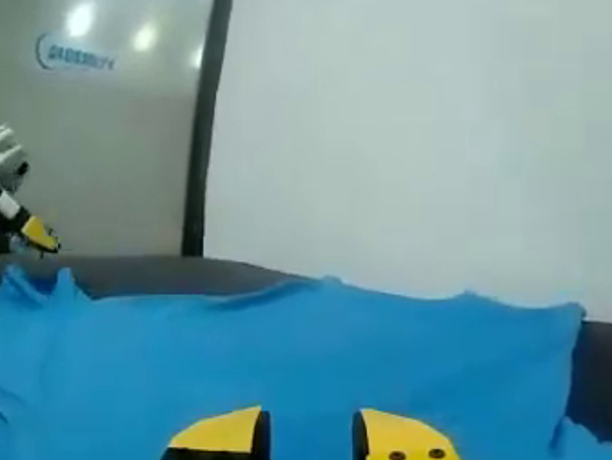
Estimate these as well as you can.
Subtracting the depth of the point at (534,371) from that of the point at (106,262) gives 20 in.
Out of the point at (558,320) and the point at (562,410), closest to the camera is the point at (562,410).
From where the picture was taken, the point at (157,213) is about 43 in away.
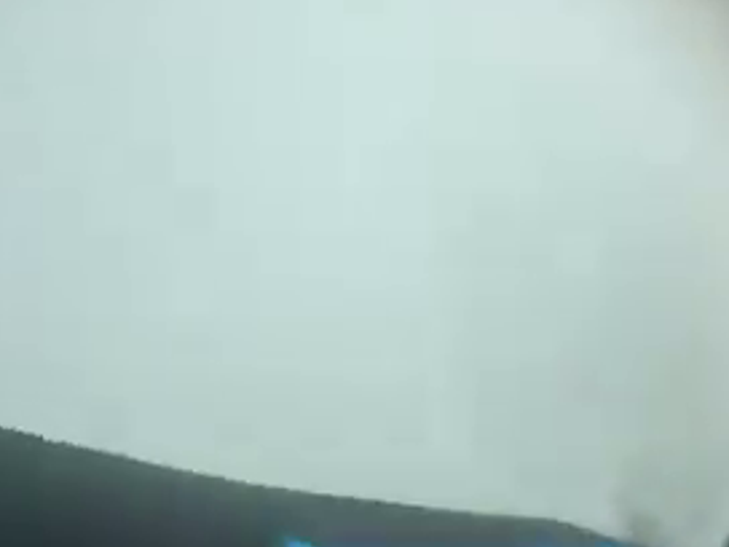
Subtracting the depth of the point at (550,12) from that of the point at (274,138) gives -9 in.
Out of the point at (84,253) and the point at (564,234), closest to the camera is the point at (84,253).
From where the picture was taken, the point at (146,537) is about 14 in away.
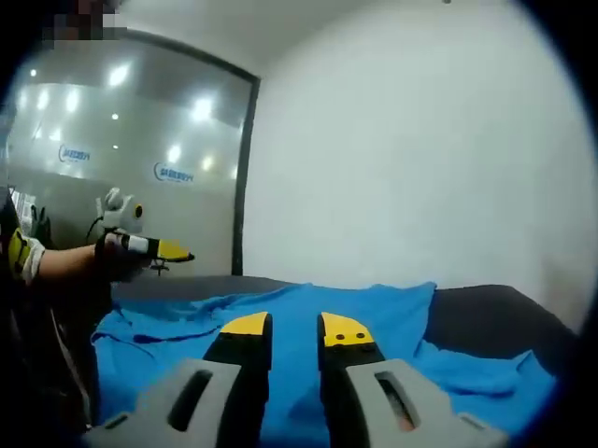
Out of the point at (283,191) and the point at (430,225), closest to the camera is the point at (430,225).
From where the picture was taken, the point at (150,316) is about 9 in away.
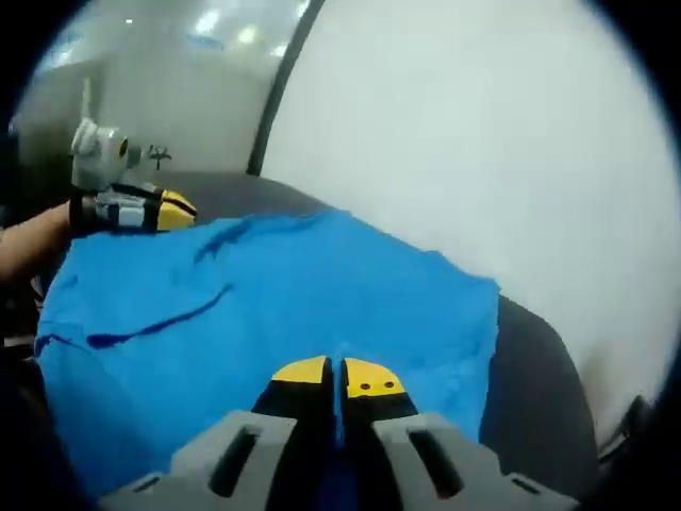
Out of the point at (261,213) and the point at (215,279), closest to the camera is the point at (215,279).
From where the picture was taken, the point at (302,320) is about 7 in away.
